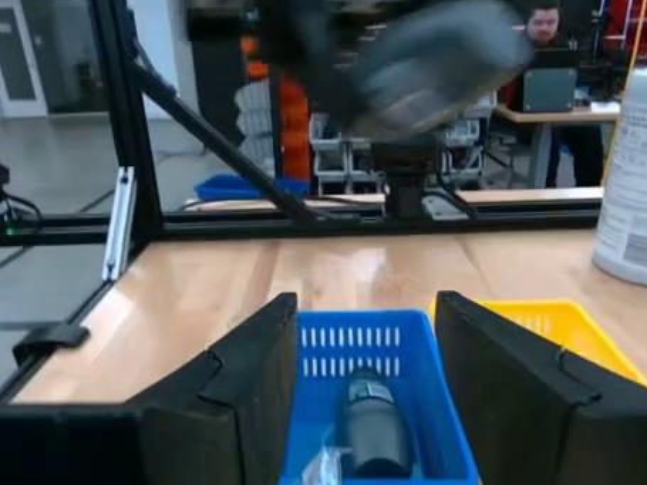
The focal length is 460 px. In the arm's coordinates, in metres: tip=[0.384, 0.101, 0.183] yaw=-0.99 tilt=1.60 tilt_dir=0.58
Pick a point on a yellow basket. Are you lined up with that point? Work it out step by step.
Yellow basket: at (556, 319)
Going straight down, the gripper lands: below the image
Gap right in the image ≈ 0.159 m
Gap up in the image ≈ 0.209 m
Image right, in the arm's axes = (cos(yaw), sin(yaw)) = (cos(-0.99), sin(-0.99)) = (0.549, -0.836)
Image up, in the arm's axes = (-sin(yaw), cos(yaw)) = (0.836, 0.549)
Move = gap right · image right + gap up · image up = 0.159 · (0.549, -0.836) + 0.209 · (0.836, 0.549) = (0.262, -0.018) m
Target = tip + move = (0.384, 0.101) + (0.262, -0.018) = (0.646, 0.083) m
Length of the move = √(0.262² + (-0.018)²) = 0.263 m
Lined up (within 0.02 m)? 0.263 ≥ 0.02, so no
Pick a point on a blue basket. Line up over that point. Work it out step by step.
Blue basket: at (351, 340)
Going straight down, the gripper lands: below the image
Gap right in the image ≈ 0.003 m
Gap up in the image ≈ 0.209 m
Image right, in the arm's axes = (cos(yaw), sin(yaw)) = (cos(-0.99), sin(-0.99)) = (0.549, -0.836)
Image up, in the arm's axes = (-sin(yaw), cos(yaw)) = (0.836, 0.549)
Move = gap right · image right + gap up · image up = 0.003 · (0.549, -0.836) + 0.209 · (0.836, 0.549) = (0.176, 0.112) m
Target = tip + move = (0.384, 0.101) + (0.176, 0.112) = (0.560, 0.213) m
Length of the move = √(0.176² + 0.112²) = 0.209 m
Lined up before moving (within 0.02 m)? 0.209 ≥ 0.02, so no
